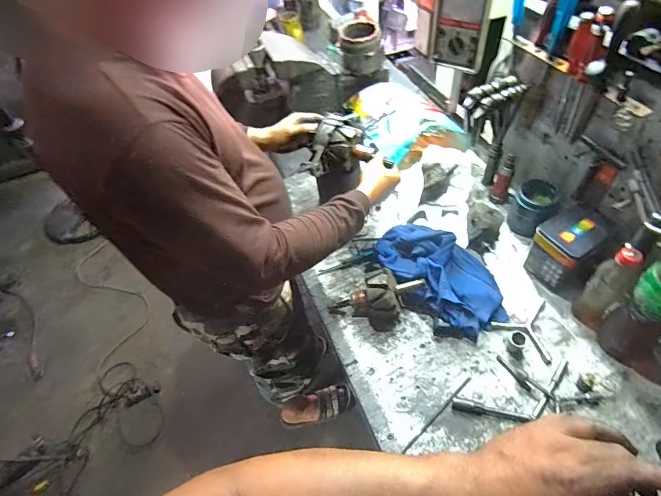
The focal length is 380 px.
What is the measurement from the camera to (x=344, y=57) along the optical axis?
1143mm

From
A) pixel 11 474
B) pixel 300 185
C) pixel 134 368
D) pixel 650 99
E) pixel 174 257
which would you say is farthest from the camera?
pixel 134 368

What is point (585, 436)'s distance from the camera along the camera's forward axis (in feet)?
1.050

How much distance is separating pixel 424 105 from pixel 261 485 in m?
0.975

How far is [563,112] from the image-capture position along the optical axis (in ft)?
2.245

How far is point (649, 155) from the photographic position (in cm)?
56.5

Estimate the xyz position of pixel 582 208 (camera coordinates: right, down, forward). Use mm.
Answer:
(513, -81, 717)

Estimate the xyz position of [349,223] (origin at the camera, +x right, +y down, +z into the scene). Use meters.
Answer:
(0.037, -0.044, 0.676)

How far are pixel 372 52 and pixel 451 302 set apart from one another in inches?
31.07

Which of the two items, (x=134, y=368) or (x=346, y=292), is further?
(x=134, y=368)

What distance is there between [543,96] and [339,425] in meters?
1.305

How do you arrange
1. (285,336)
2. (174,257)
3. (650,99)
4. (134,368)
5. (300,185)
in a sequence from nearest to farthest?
(650,99), (174,257), (285,336), (300,185), (134,368)

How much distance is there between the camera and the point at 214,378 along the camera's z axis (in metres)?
1.631

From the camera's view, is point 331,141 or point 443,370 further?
point 331,141

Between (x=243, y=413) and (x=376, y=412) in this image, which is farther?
(x=243, y=413)

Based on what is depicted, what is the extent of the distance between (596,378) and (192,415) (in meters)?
1.476

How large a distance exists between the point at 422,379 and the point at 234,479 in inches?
16.07

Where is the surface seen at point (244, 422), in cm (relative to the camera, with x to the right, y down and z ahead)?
(-33.9, 69.8, 155.3)

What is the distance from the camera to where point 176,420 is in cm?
158.4

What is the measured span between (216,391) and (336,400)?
1.683ft

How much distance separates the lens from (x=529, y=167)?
84.6 centimetres

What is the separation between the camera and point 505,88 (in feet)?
2.492

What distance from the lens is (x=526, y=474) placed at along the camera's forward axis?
1.019 ft
